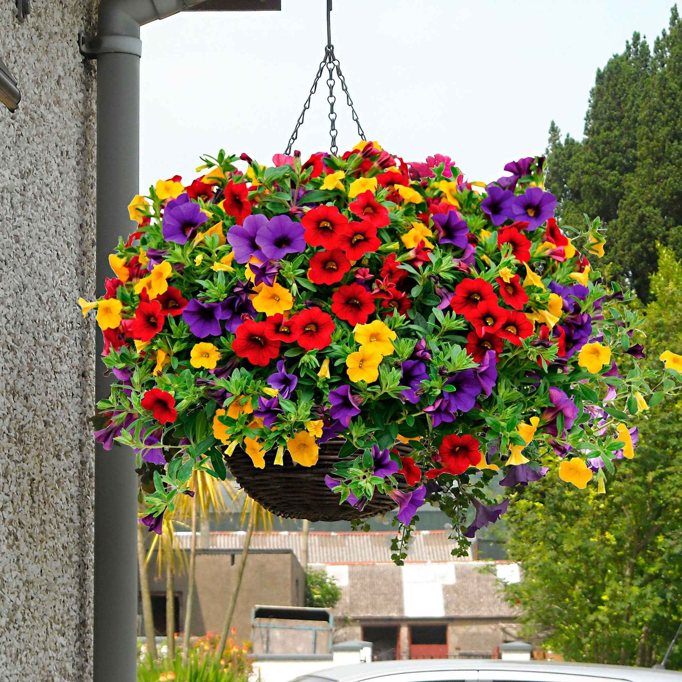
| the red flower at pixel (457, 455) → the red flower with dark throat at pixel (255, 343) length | 0.25 m. |
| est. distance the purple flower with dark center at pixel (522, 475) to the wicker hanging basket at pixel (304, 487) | 0.26 m. |
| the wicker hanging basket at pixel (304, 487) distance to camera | 1.47 m. |
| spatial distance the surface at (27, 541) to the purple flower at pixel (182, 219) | 0.44 m. |
